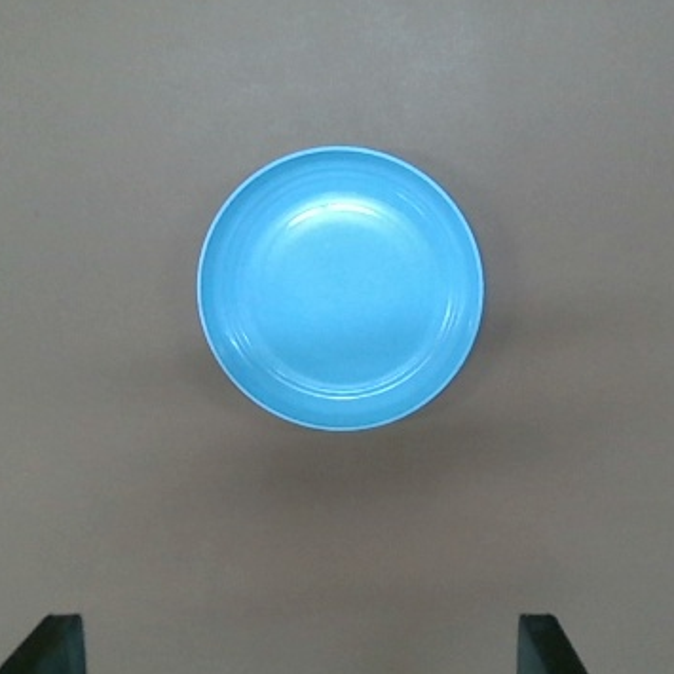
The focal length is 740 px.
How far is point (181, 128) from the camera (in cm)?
50.7
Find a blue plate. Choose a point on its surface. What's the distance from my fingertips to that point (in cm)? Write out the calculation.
Where the fingertips would meet: at (303, 630), depth ~ 16.4 cm
Blue plate: at (340, 268), depth ~ 52.0 cm
Ahead = object depth - fingertip depth = 52.0 - 16.4 = 35.6 cm
Right of the fingertips ~ 0.4 cm
Down from the fingertips ~ -12.1 cm
Total distance = sqrt(ahead**2 + right**2 + down**2) = sqrt(35.6**2 + 0.4**2 + (-12.1)**2) = 37.6 cm
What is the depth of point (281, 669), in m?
0.596
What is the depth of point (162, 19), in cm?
49.2
